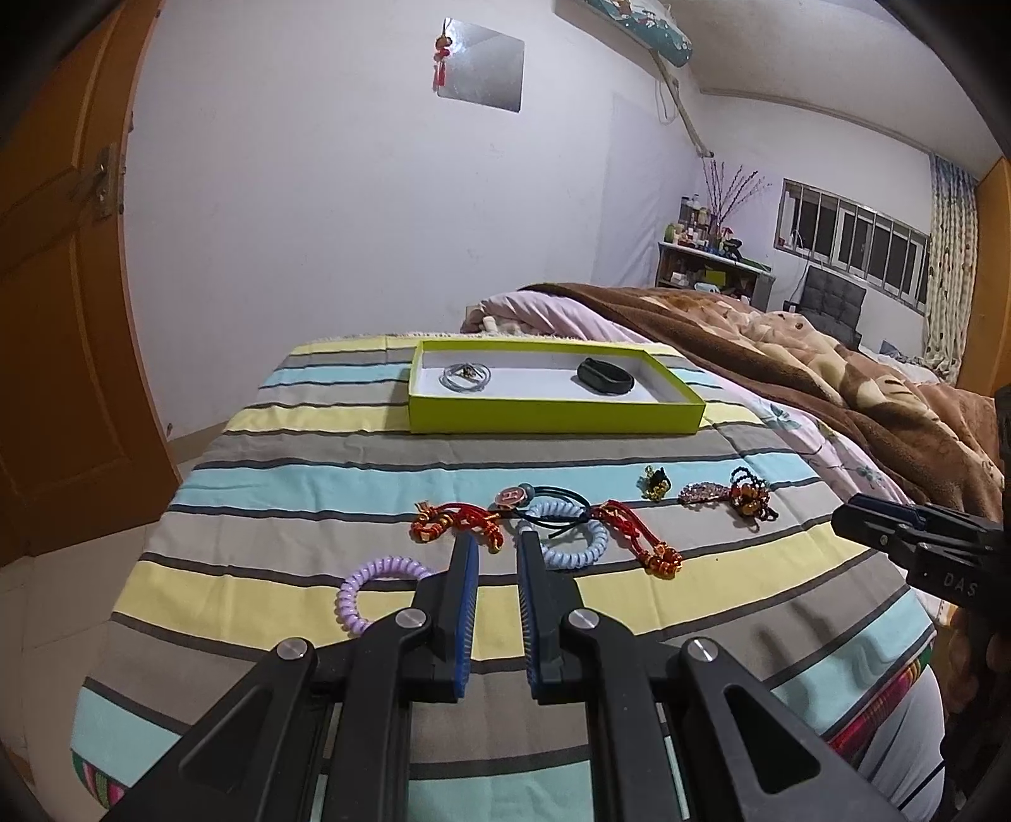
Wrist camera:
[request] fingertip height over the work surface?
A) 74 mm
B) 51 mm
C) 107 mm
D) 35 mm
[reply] A
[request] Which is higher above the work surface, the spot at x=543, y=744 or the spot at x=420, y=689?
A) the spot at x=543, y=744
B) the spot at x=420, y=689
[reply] B
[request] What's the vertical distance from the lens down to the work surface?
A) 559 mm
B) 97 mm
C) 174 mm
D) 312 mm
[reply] C
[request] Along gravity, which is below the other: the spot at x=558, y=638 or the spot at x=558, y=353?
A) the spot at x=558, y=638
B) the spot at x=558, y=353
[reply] B
